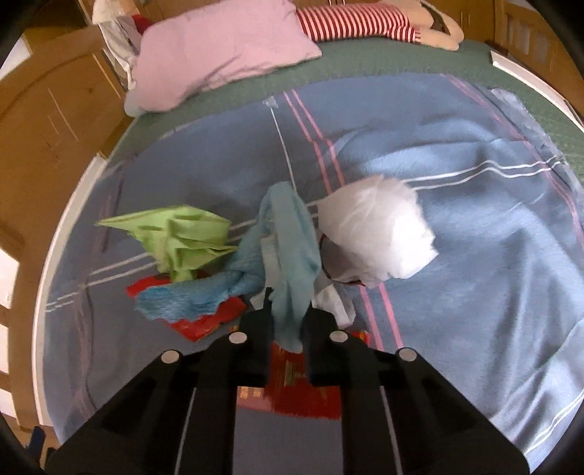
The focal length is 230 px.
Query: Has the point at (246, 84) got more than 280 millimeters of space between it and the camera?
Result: Yes.
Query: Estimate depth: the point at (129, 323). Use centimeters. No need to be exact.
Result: 18 centimeters.
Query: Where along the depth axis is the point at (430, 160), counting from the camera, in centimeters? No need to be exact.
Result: 19 centimeters.
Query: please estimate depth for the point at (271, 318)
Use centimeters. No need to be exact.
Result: 10 centimeters.
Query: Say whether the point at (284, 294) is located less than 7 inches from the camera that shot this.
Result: Yes.
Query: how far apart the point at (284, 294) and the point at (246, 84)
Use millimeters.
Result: 471 millimeters.
